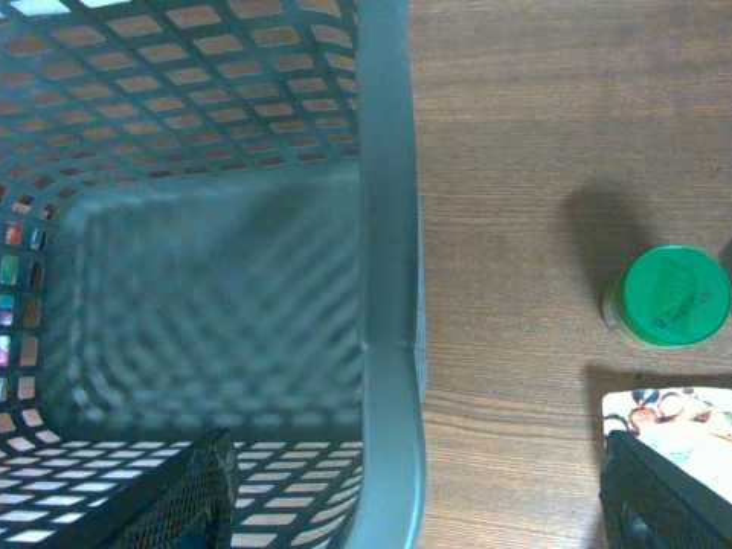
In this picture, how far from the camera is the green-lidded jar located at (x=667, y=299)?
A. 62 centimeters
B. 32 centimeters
B.
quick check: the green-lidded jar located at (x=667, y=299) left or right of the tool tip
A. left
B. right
B.
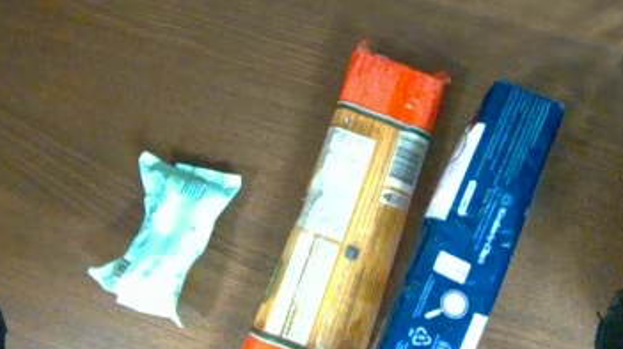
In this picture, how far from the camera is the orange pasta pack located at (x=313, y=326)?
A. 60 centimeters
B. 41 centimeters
B.
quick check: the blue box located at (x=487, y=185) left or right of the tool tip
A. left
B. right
B.
